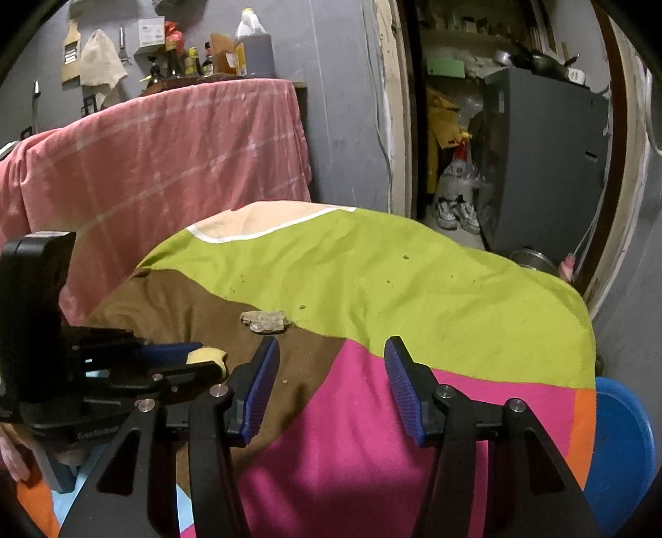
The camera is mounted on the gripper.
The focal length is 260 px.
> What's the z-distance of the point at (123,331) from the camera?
15.2cm
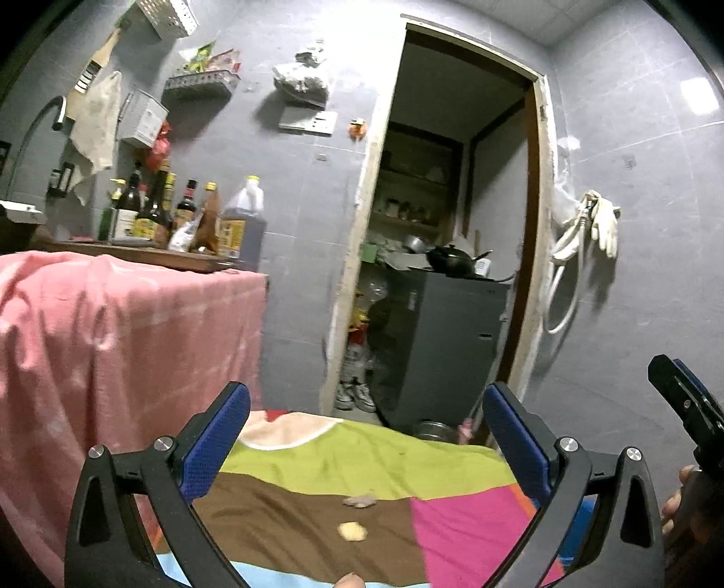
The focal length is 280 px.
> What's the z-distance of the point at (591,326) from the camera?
71.7cm
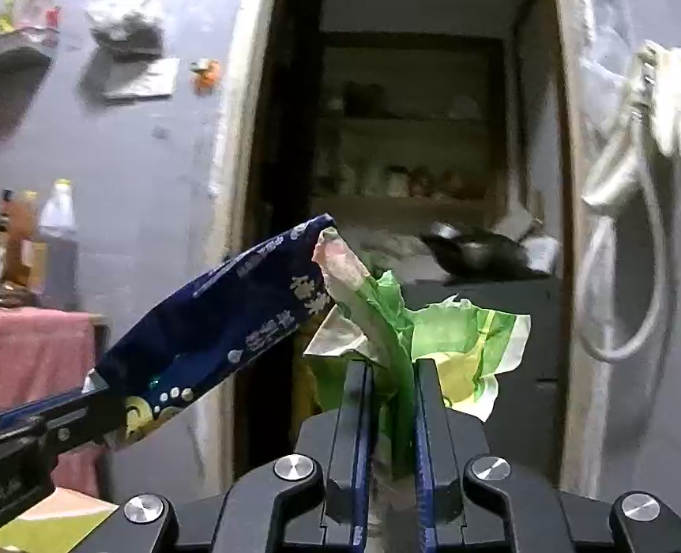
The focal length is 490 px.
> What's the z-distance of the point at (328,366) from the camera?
12.2cm
